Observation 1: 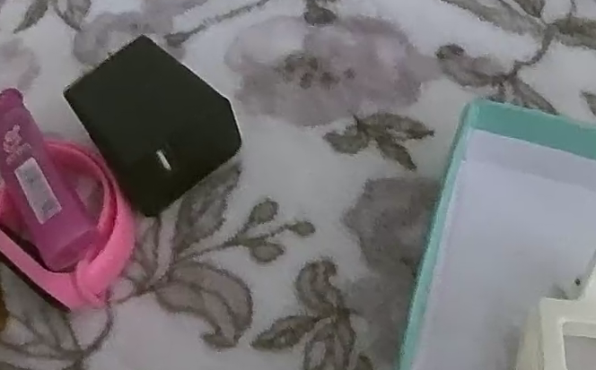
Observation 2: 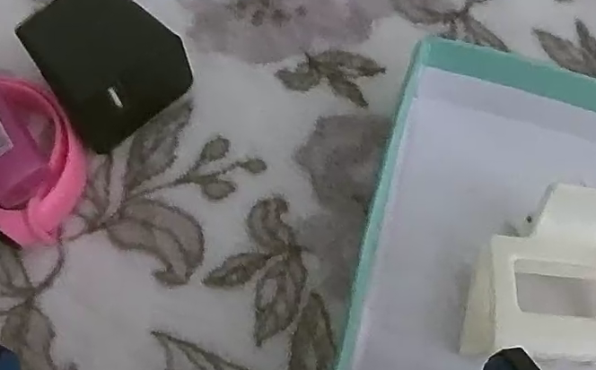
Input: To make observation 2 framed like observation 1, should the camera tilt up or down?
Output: up
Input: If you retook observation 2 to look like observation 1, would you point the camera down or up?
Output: up
